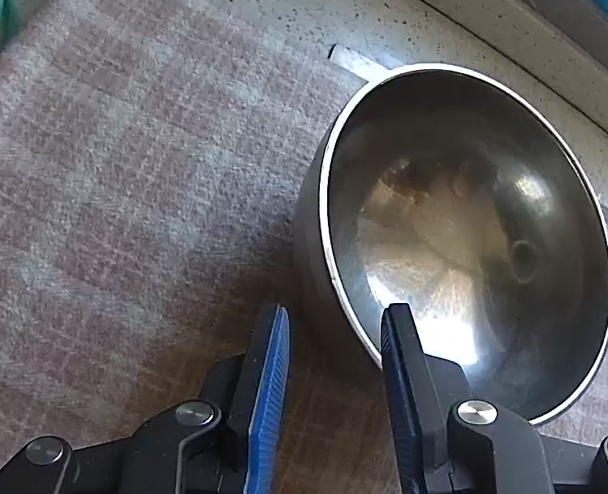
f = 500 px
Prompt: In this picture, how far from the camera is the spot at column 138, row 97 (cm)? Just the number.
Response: 20.0

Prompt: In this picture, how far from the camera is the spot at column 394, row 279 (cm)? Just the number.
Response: 17.9

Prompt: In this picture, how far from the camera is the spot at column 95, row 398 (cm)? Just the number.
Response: 16.3

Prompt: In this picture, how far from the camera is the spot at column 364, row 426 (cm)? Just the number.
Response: 19.7

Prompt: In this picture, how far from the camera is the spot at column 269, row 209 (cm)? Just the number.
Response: 20.9

